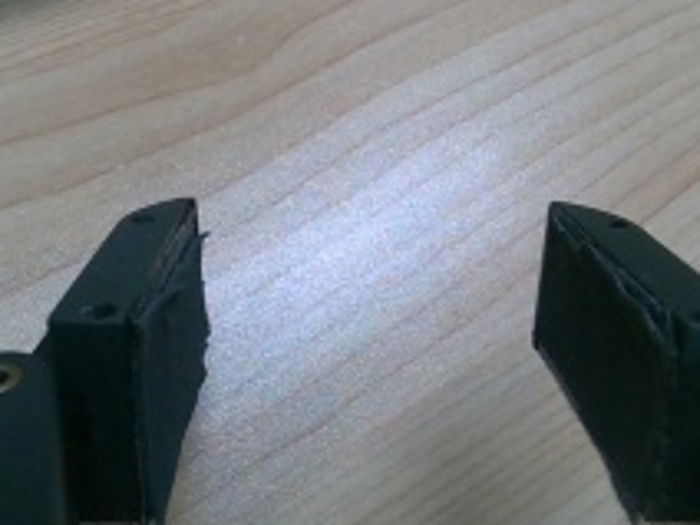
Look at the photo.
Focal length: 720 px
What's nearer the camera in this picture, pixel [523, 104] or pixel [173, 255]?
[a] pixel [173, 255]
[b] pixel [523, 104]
[a] pixel [173, 255]
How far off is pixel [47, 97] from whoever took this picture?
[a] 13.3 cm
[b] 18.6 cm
[a] 13.3 cm
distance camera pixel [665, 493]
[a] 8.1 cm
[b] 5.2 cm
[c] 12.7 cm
[a] 8.1 cm
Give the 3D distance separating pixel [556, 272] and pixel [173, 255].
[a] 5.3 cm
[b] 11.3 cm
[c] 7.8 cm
[a] 5.3 cm
